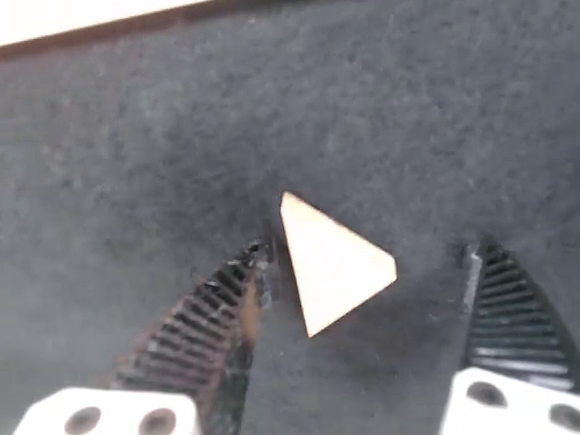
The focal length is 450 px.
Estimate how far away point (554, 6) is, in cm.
8.7
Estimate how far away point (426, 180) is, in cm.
10.7
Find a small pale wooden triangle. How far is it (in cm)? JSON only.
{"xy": [332, 266], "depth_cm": 12.2}
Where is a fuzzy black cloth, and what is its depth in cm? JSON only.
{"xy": [519, 105], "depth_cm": 9.6}
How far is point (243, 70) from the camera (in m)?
0.098
